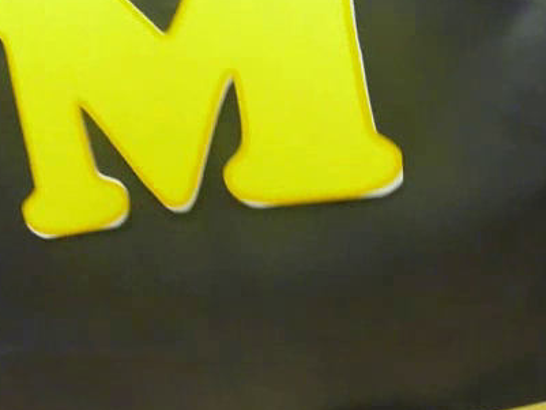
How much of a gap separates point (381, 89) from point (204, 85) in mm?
160

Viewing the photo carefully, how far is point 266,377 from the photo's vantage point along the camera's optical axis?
1.630 ft

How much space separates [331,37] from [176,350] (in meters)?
0.42

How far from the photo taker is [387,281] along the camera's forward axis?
1.522 feet

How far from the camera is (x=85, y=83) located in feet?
1.22

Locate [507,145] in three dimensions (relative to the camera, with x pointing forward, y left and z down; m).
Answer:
(0.414, -0.242, -0.083)

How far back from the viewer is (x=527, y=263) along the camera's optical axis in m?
0.46

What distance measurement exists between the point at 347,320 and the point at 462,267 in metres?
0.15

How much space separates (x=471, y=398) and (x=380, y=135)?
43.4 cm

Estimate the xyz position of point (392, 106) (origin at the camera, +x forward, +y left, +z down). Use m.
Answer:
(0.401, -0.112, -0.110)

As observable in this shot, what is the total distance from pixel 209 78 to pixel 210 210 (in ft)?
0.47

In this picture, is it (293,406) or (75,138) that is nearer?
(75,138)

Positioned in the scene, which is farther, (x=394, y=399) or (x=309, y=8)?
(x=394, y=399)

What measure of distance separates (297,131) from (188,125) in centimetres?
9.9

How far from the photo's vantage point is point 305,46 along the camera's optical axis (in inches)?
14.93

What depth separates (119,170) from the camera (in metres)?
0.40

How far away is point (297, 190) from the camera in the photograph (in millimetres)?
421

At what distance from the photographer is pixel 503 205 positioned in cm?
43.4

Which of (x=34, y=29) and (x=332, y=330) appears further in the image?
(x=332, y=330)

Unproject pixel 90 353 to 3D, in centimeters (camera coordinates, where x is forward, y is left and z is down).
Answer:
(48.2, 22.9, 20.0)

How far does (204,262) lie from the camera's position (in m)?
0.45
